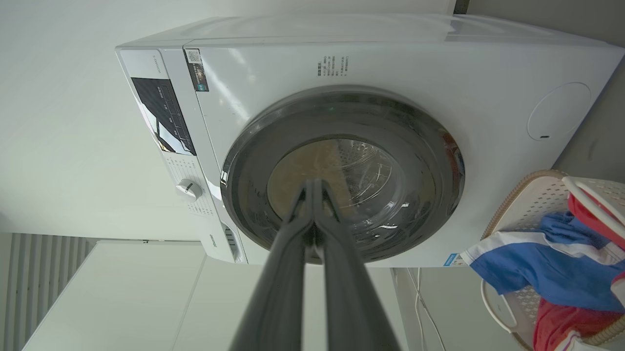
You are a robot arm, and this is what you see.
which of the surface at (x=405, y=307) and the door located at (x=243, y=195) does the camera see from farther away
The surface at (x=405, y=307).
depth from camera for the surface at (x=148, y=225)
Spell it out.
One hundred forty-seven centimetres.
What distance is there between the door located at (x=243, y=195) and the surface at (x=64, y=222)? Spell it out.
One hundred seventy-five centimetres.
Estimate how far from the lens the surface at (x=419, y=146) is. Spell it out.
Forty-one centimetres.
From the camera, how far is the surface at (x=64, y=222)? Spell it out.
One hundred forty-eight centimetres.
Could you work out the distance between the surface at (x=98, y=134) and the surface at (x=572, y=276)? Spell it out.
One hundred sixty-two centimetres.
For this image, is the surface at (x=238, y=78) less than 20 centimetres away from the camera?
No.
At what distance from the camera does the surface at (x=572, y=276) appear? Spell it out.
Thirty-seven centimetres.
